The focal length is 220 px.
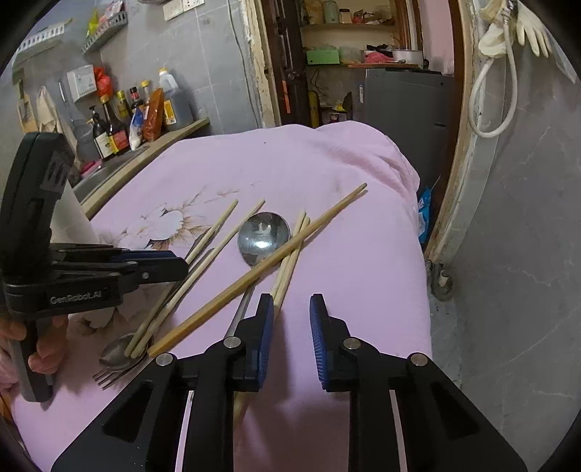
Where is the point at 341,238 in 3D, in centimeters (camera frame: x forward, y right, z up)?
(17.4, 4.2, 0.3)

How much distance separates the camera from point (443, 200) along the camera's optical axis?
777 millimetres

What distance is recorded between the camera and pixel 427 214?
0.947 m

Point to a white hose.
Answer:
(514, 90)

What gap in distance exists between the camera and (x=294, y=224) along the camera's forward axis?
0.198 metres

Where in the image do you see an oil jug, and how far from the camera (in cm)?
[174, 101], 58.3 cm

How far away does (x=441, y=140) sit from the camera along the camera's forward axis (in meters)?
0.862

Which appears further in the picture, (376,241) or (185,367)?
(376,241)

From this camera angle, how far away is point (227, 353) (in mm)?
73

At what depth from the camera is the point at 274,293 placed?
0.473 feet

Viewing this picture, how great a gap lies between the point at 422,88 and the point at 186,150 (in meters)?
1.033

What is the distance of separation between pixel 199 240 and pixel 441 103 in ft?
3.898

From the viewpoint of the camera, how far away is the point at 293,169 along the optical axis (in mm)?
267

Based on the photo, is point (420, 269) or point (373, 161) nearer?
point (420, 269)

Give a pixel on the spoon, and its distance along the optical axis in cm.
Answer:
(264, 236), 17.0 cm

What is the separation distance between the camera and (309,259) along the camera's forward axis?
164mm

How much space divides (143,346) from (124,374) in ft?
0.103

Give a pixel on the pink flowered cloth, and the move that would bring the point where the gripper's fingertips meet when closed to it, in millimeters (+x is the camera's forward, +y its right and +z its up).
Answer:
(326, 174), offset (116, 43, 114)

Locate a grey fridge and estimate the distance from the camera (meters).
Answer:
(407, 105), 0.796 meters

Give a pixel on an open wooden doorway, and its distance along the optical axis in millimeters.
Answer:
(275, 72), 616 millimeters

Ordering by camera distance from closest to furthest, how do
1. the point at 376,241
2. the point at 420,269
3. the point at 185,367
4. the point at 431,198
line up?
1. the point at 185,367
2. the point at 420,269
3. the point at 376,241
4. the point at 431,198

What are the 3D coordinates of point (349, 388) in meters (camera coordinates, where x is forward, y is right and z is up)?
(0.065, 0.022, -0.052)

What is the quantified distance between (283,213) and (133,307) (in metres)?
0.167
